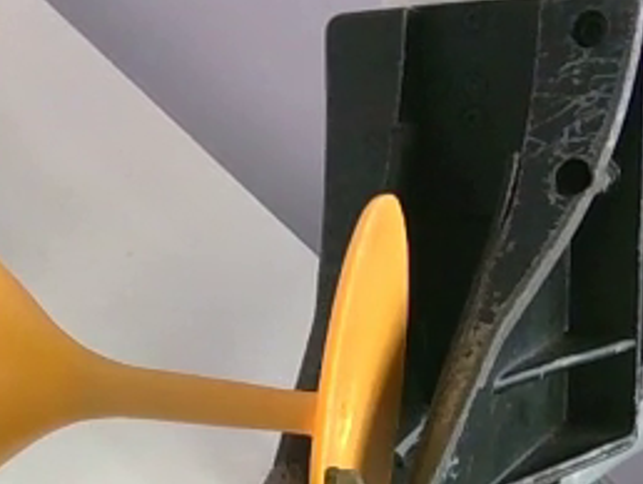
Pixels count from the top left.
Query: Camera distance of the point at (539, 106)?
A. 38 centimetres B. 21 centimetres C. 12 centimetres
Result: B
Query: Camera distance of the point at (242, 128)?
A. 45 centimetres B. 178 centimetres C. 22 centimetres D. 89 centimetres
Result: D
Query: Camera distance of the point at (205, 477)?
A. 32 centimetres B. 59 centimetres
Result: B
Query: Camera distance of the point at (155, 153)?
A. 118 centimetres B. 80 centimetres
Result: B
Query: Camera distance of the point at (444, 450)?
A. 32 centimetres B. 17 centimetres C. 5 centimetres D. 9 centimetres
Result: B
